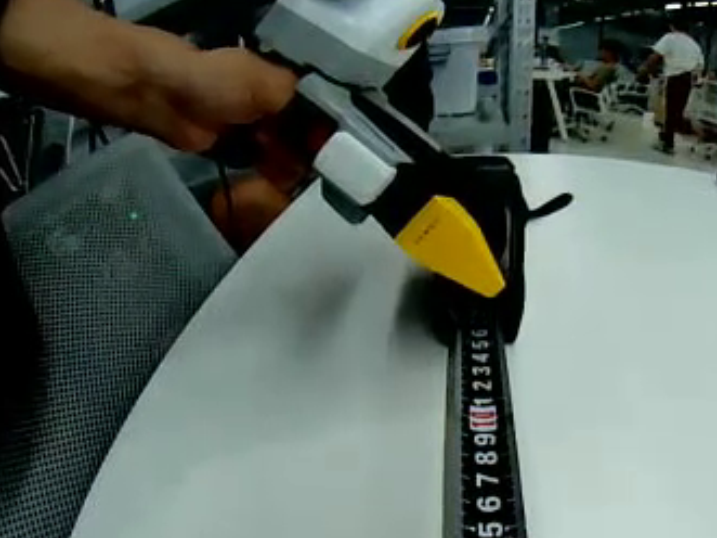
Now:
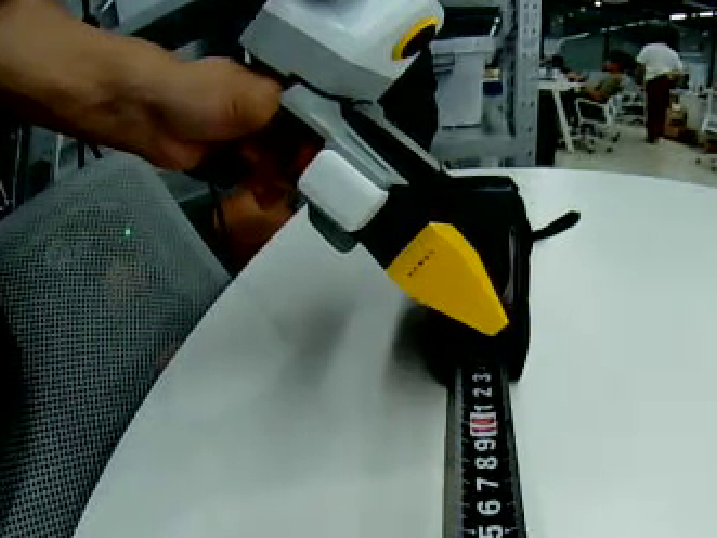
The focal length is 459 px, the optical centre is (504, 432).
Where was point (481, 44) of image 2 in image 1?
[476, 34]
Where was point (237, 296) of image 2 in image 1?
[244, 272]
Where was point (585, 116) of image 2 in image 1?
[580, 104]
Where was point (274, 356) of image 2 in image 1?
[282, 325]
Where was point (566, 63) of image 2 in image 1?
[560, 53]
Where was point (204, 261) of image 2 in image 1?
[213, 241]
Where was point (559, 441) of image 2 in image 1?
[553, 394]
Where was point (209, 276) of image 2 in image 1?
[216, 256]
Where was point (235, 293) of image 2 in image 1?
[241, 271]
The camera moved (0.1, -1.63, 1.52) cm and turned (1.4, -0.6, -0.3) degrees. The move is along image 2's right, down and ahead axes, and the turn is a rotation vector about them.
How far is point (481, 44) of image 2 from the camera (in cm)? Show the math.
Match in image 1: (476, 34)
Lens distortion: too large to triangulate
Depth by eye ≈ 79.9 cm
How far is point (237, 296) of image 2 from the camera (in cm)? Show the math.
Match in image 1: (244, 272)
Lens distortion: too large to triangulate
Depth by eye ≈ 29.6 cm
